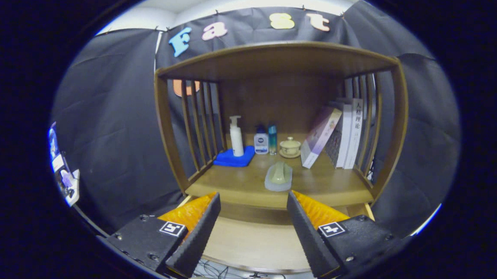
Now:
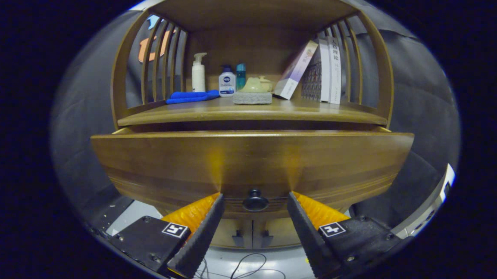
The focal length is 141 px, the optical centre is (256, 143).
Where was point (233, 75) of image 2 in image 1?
[266, 137]
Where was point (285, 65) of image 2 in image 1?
[311, 125]
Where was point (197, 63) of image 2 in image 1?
[233, 126]
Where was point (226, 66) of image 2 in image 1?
[260, 128]
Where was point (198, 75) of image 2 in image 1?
[237, 139]
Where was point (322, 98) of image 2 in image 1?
[337, 165]
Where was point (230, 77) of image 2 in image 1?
[263, 138]
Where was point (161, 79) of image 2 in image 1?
[205, 143]
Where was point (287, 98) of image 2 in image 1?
[308, 167]
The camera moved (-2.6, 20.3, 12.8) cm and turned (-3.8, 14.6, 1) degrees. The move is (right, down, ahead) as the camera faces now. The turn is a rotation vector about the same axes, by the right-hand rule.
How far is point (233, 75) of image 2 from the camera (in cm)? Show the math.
In image 1: (266, 137)
Lens distortion: too large to triangulate
Depth ~ 43.8 cm
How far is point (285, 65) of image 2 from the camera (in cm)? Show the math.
In image 1: (311, 125)
Lens distortion: too large to triangulate
Depth ~ 45.6 cm
